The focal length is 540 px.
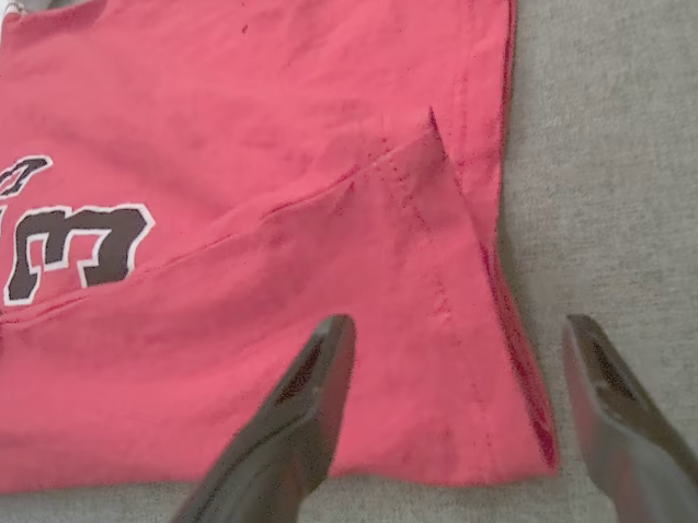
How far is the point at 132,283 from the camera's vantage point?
0.646ft

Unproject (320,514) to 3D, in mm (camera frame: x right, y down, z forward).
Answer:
(-8, 73, 156)

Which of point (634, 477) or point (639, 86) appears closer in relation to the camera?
point (634, 477)

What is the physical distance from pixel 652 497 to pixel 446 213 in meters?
0.079

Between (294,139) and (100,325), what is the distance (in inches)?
3.68

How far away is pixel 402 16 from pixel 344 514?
0.166 m

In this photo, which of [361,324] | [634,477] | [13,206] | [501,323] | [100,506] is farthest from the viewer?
[13,206]

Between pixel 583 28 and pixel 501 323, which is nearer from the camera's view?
pixel 501 323

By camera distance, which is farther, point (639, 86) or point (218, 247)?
point (218, 247)

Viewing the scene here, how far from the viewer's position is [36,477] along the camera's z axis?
0.707ft

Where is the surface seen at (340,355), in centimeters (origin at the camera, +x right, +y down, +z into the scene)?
(-0.1, 1.8, 10.2)

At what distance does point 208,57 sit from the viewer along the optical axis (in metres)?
0.243

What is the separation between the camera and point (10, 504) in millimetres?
225

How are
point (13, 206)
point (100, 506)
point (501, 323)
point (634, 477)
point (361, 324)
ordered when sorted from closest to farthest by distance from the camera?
point (634, 477), point (501, 323), point (361, 324), point (100, 506), point (13, 206)

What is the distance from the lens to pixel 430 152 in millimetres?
123

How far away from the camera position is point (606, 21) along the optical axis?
15.6 centimetres

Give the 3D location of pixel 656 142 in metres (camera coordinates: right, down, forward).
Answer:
(0.082, -0.033, 0.135)

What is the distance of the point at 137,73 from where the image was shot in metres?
0.262

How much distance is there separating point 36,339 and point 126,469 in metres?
0.068

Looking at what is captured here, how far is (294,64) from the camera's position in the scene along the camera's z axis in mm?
215

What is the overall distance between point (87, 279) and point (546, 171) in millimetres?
170

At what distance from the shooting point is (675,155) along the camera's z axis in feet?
0.431

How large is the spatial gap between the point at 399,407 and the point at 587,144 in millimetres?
90
